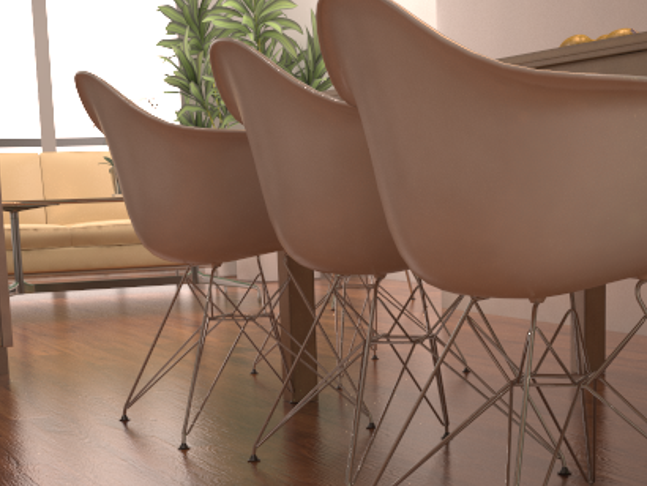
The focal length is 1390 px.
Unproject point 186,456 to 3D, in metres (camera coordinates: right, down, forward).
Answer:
(-0.31, 0.47, 3.08)

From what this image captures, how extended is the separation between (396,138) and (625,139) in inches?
13.0

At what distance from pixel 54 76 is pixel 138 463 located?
7.17m

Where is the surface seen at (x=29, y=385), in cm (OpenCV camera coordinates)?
(-92, 45, 435)

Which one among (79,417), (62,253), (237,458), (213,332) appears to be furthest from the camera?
(62,253)

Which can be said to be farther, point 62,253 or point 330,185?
point 62,253

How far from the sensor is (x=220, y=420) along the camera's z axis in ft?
11.7

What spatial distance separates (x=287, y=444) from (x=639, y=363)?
1.62 m

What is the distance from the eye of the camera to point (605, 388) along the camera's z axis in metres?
3.88

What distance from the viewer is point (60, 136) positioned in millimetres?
9879

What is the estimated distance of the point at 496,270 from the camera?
2.00 meters

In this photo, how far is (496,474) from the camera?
109 inches

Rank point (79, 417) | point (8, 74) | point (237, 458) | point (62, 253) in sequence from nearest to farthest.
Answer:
1. point (237, 458)
2. point (79, 417)
3. point (62, 253)
4. point (8, 74)

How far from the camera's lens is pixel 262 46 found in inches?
368

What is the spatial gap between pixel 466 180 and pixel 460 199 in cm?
3

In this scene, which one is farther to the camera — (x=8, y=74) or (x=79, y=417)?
(x=8, y=74)

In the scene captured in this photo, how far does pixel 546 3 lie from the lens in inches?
226

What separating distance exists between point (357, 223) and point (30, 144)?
7.49 meters

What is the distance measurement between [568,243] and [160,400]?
219cm

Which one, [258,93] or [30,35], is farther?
[30,35]

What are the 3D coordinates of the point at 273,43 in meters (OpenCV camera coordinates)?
(-0.31, -1.23, 9.07)

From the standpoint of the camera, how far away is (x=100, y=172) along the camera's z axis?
343 inches

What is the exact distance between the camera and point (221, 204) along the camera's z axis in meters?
3.22
